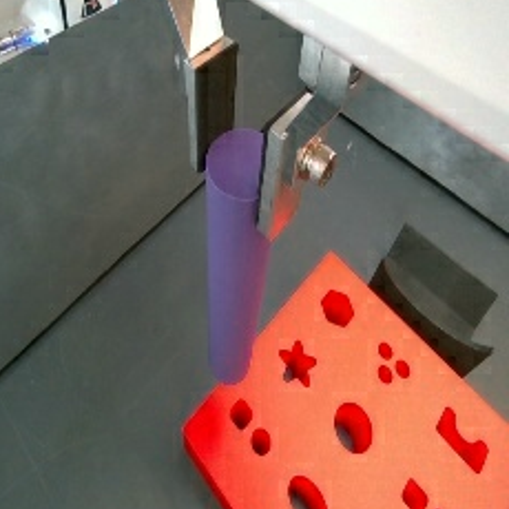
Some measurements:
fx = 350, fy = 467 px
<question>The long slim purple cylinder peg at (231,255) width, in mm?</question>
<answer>Around 31 millimetres</answer>
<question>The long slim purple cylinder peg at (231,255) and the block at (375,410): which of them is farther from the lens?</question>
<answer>The block</answer>
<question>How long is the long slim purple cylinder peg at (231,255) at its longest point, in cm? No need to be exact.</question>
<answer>Around 16 centimetres</answer>
